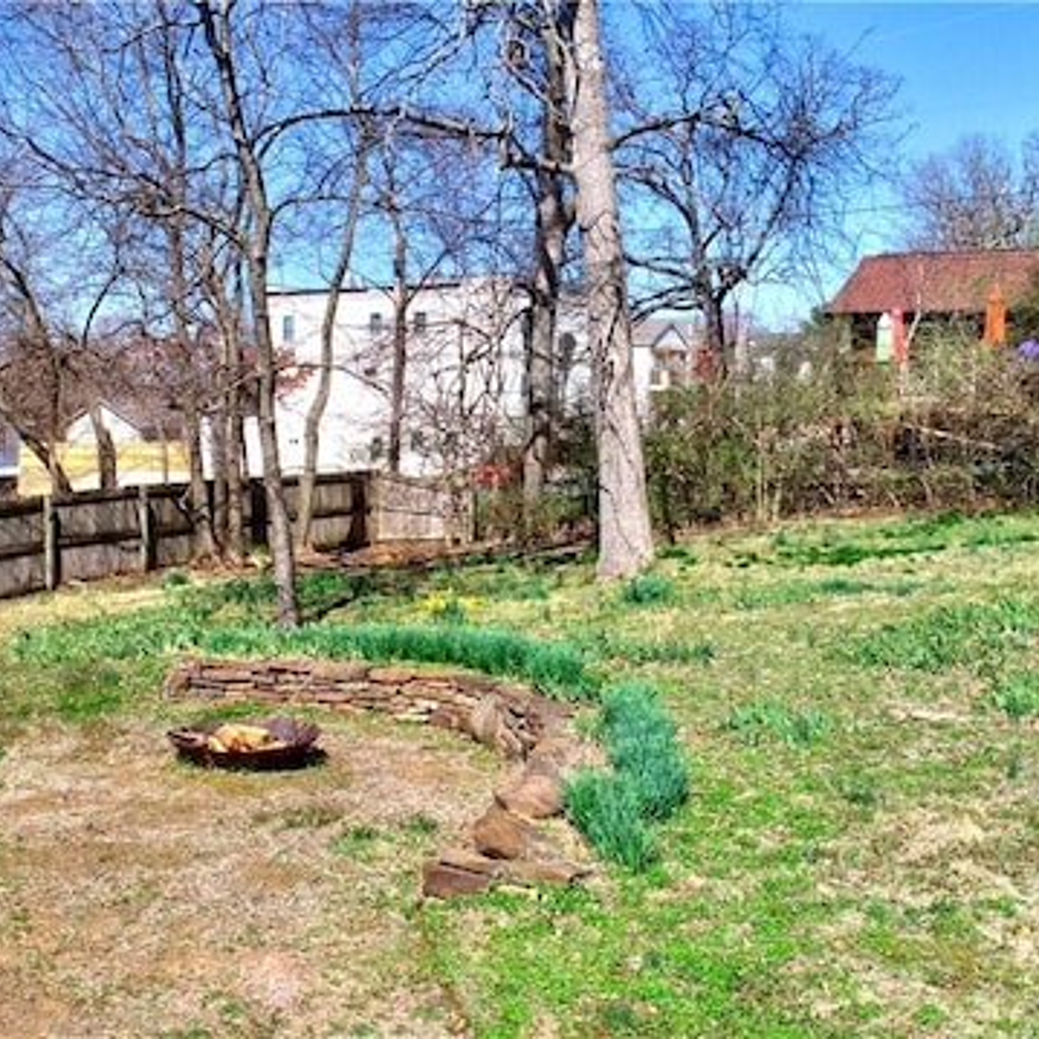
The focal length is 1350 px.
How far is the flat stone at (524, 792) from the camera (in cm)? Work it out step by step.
Edge pixels: (494, 795), (562, 795)
Actual size ≈ 26.7 cm
Apparent size = 562 − 494 = 68 px
Distance from the camera = focal length × actual size ÷ apparent size = 1350 × 26.7 ÷ 68 = 530.1 cm
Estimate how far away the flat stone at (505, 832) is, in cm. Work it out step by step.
Edge pixels: (471, 833), (532, 833)
Actual size ≈ 22.6 cm
Apparent size = 532 − 471 = 61 px
Distance from the camera = focal length × actual size ÷ apparent size = 1350 × 22.6 ÷ 61 = 500.2 cm
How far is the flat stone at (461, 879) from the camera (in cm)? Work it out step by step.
Edge pixels: (421, 870), (492, 885)
Actual size ≈ 25.8 cm
Apparent size = √((492 − 421)² + (885 − 870)²) = 73 px
Distance from the camera = focal length × actual size ÷ apparent size = 1350 × 25.8 ÷ 73 = 477.1 cm
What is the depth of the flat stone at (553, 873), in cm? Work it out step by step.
Edge pixels: (505, 873), (591, 873)
Actual size ≈ 29.6 cm
Apparent size = 591 − 505 = 86 px
Distance from the camera = focal length × actual size ÷ apparent size = 1350 × 29.6 ÷ 86 = 464.7 cm
